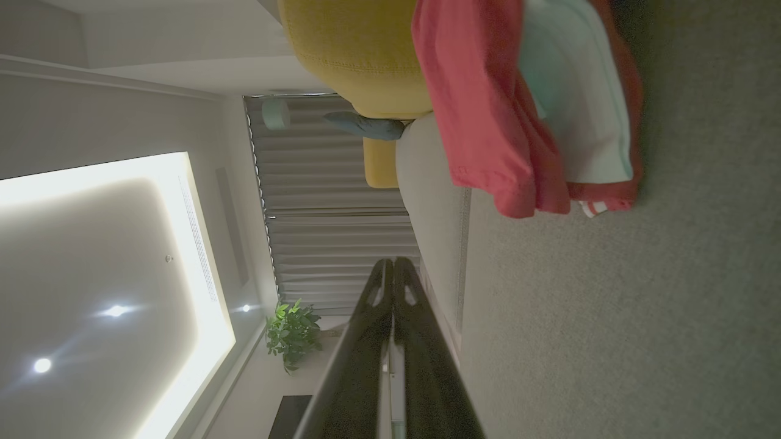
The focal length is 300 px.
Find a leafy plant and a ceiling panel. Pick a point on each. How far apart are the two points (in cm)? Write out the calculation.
Leafy plant: pixel (293, 332), depth ≈ 357.9 cm
Ceiling panel: pixel (110, 292), depth ≈ 212.9 cm
Offset in the image plane ≈ 113.3 cm
Depth offset = 357.9 − 212.9 = 145.0 cm
Distance = √(offset in the image plane² + depth offset²) = √(113.3² + 145.0²) = 184.0 cm
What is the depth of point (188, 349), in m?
2.95
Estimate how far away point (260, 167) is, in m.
3.78
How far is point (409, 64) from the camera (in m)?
0.49
